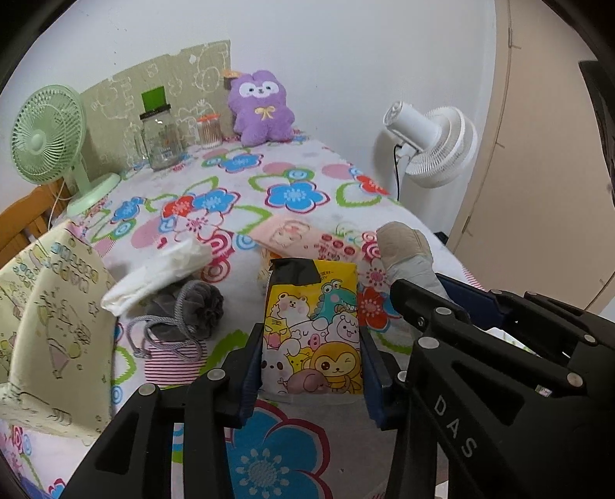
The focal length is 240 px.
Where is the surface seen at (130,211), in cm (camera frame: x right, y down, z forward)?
(-29.3, -7.0, 31.3)

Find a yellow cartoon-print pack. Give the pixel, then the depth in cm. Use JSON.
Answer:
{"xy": [312, 339], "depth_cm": 9.9}

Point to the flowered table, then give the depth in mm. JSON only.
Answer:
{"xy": [291, 455], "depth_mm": 100}

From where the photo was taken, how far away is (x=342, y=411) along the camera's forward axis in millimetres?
120

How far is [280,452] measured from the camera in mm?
101

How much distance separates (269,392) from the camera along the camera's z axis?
8.6 centimetres

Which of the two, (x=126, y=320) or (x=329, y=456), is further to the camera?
(x=126, y=320)

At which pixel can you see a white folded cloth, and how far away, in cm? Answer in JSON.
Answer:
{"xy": [159, 269], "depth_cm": 14.0}

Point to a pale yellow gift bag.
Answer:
(47, 327)

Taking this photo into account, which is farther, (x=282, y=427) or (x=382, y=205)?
(x=382, y=205)

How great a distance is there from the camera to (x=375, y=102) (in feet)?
2.107

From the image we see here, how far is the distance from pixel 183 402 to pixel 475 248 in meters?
1.341

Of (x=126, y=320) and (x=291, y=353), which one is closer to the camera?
(x=291, y=353)

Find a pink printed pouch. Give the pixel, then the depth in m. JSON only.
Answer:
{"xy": [306, 242], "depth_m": 0.188}

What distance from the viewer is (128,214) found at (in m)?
0.305

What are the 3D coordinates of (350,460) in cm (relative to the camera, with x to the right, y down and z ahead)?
(2.5, 12.1, 9.6)

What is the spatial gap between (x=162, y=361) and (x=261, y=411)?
0.285ft

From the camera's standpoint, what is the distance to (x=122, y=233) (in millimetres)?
266

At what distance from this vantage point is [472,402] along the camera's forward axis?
37mm

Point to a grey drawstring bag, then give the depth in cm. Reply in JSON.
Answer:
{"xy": [190, 312], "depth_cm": 13.8}

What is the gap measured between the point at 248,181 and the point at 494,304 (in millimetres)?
337

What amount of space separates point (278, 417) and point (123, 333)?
0.155 metres

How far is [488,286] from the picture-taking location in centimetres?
96.5
